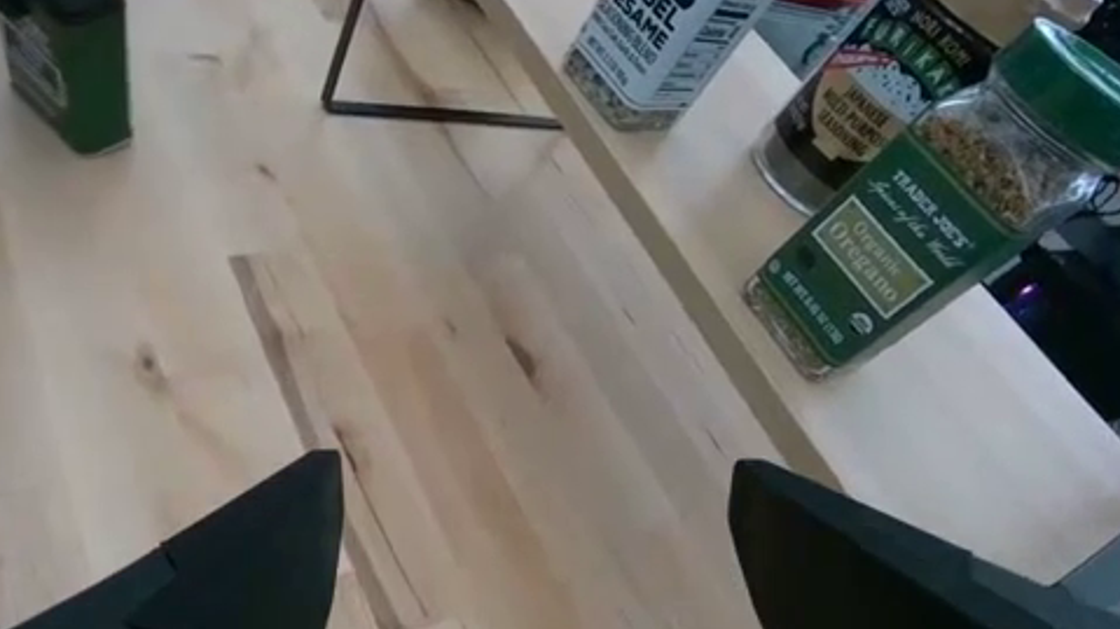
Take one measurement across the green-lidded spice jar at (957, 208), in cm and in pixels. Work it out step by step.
Actual size ~ 4.4 cm
Edges: (902, 134), (999, 263)
Size in pixels = sqrt((999 - 902)**2 + (263 - 134)**2) = 161 px
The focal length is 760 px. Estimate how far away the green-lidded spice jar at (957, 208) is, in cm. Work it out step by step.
Depth = focal length * actual size / size in pixels = 760 * 4.4 / 161 = 20.8 cm
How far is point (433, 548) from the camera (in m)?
0.32
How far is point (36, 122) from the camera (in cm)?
36.8
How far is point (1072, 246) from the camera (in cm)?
202.7
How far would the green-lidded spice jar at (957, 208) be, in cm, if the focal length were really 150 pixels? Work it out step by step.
Depth = focal length * actual size / size in pixels = 150 * 4.4 / 161 = 4.1 cm
